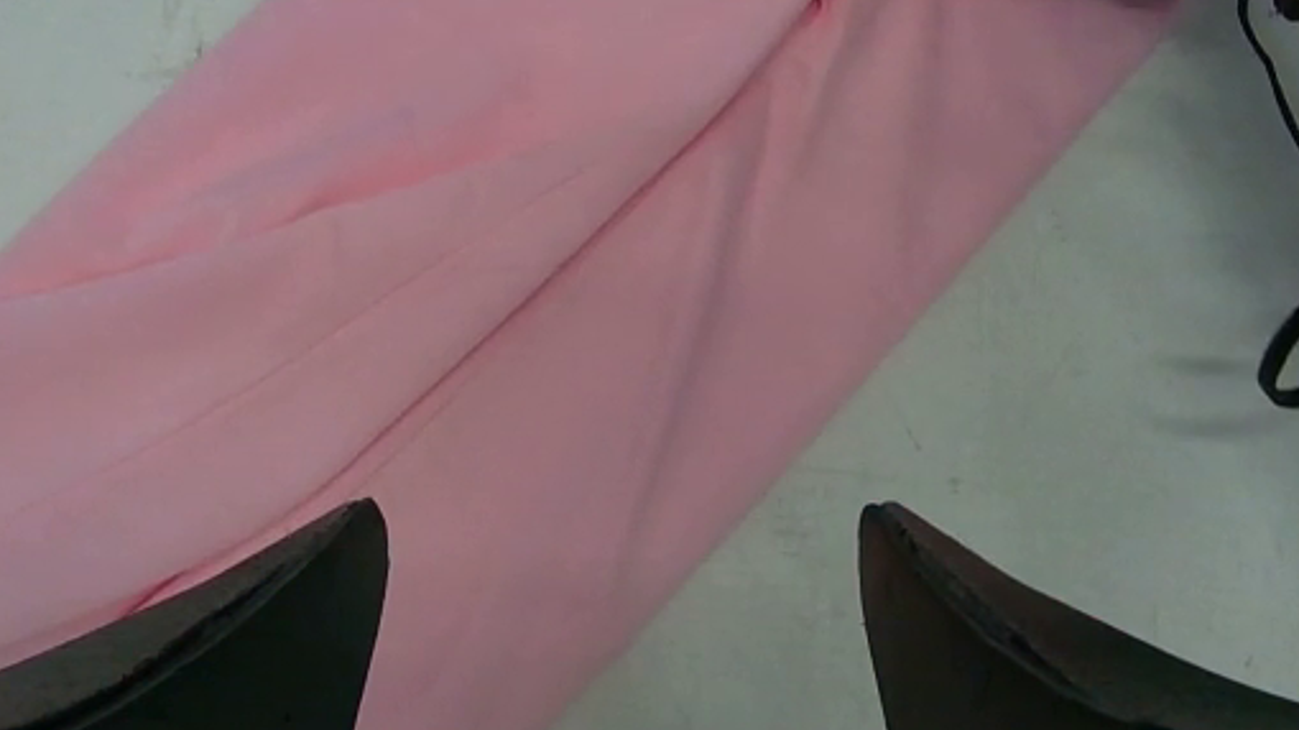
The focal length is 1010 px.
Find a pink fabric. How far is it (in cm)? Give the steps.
Pixel: (529, 228)
Edges: (219, 43), (723, 532)
Apparent span = √((723 - 219)² + (532 - 43)²) = 702 px
Physical span ≈ 21.1 cm
Depth = focal length · physical span / apparent span = 1010 · 21.1 / 702 = 30.4 cm
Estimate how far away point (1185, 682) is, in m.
0.081
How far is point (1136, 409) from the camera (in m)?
0.331
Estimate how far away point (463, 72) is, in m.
0.311
